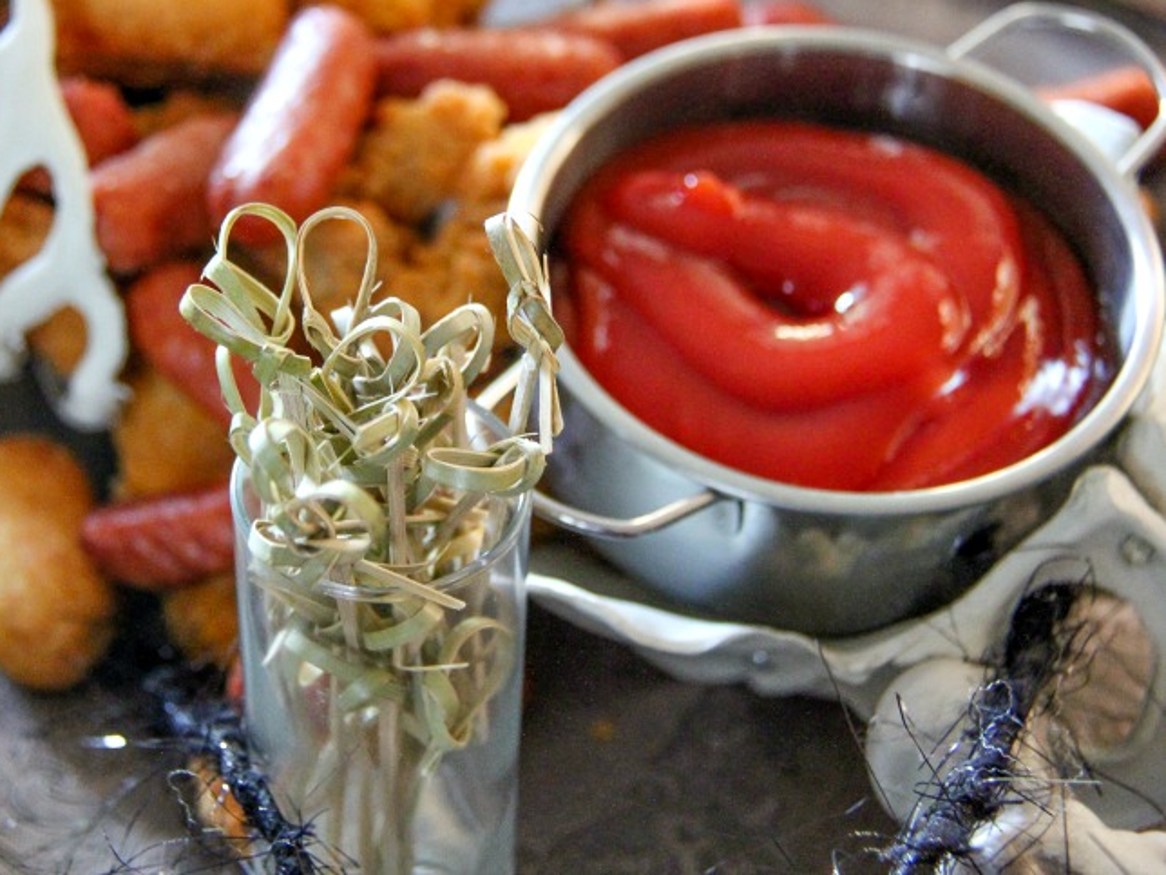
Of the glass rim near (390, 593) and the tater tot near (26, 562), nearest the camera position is the glass rim.
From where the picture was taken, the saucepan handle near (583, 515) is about 35.5 cm away.
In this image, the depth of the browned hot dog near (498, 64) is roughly 44.6 cm.
